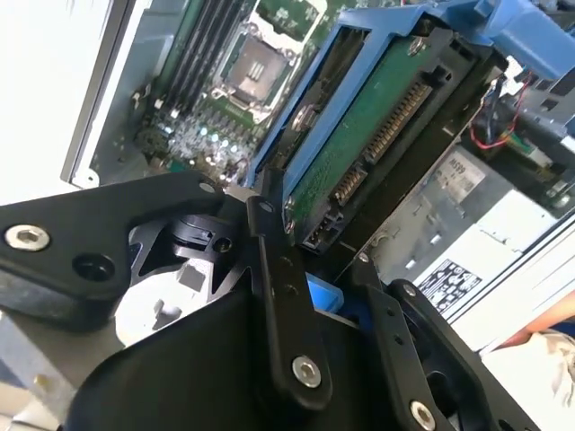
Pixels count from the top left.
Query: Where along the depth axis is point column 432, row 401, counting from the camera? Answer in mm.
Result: 73 mm
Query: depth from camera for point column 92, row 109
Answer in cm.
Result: 29 cm
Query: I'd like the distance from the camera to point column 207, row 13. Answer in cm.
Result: 38 cm
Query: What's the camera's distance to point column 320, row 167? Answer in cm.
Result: 13 cm
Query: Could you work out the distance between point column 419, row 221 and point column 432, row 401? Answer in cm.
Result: 36 cm
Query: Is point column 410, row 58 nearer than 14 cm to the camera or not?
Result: yes
